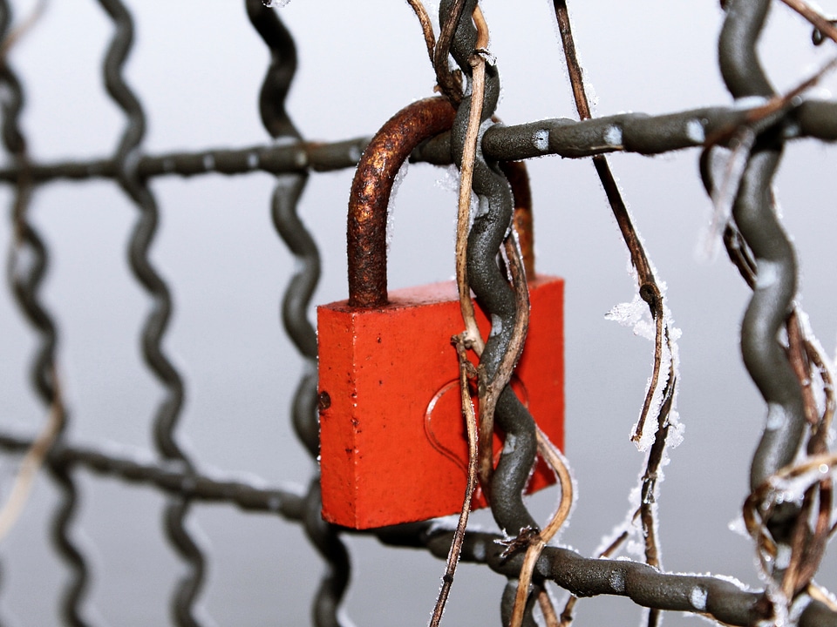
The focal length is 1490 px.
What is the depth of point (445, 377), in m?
0.223
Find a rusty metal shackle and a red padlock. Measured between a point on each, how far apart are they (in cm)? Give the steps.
Rusty metal shackle: pixel (381, 189), depth ≈ 21.9 cm
Red padlock: pixel (411, 363), depth ≈ 21.9 cm
Difference across the image ≈ 2.6 cm
Depth difference = 21.9 - 21.9 = 0.0 cm
Total distance = sqrt(difference across the image^2 + depth difference^2) = sqrt(2.6^2 + 0.0^2) = 2.6 cm
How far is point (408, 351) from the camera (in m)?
0.218
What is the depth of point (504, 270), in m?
0.227
